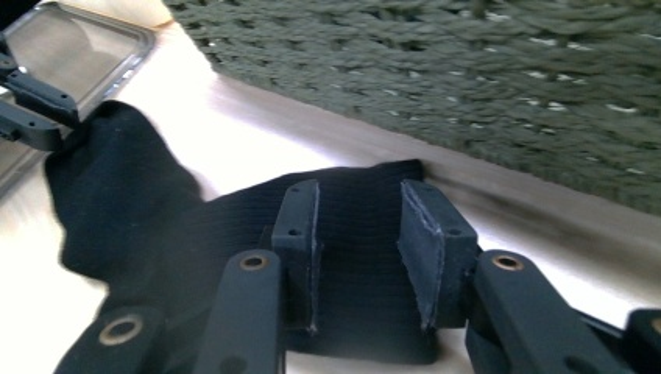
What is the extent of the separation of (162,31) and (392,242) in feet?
0.90

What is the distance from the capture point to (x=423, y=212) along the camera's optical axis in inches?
3.30

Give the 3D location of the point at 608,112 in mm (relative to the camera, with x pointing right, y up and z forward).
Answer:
(71, 19, 85)

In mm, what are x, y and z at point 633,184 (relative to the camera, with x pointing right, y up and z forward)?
(90, 1, 99)

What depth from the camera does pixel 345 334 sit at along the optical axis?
96mm

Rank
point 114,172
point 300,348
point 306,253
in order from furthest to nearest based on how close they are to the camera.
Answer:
point 114,172 > point 300,348 > point 306,253

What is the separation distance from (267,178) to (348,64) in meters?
0.07

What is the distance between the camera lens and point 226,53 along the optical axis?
0.625 ft

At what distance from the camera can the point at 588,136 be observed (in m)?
0.09

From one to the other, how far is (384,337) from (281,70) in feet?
0.43

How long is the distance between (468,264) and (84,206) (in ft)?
0.63

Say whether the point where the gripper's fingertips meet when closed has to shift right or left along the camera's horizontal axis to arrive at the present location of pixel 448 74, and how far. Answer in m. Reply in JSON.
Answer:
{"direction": "right", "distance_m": 0.028}

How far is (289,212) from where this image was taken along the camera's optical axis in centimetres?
8.4

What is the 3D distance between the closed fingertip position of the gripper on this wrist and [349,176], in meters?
0.03

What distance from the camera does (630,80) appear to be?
0.08 meters

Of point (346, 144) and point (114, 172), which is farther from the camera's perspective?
point (114, 172)

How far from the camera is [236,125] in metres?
0.19

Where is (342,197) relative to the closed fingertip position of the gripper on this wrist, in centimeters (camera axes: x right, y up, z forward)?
(-0.4, 0.4, 1.5)

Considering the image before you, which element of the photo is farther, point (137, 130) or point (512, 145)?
point (137, 130)

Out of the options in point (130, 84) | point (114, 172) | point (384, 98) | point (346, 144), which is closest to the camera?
point (384, 98)

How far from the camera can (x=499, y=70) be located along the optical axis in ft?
0.31

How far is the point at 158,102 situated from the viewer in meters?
0.23

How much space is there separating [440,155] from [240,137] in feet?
0.34

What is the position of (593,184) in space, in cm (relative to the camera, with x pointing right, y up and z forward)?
(8.5, 0.1, 10.8)

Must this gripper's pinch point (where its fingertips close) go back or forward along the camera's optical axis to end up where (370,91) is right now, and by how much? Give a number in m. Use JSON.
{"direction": "forward", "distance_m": 0.026}

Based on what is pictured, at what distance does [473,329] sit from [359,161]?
0.307ft

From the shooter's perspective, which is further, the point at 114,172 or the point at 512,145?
the point at 114,172
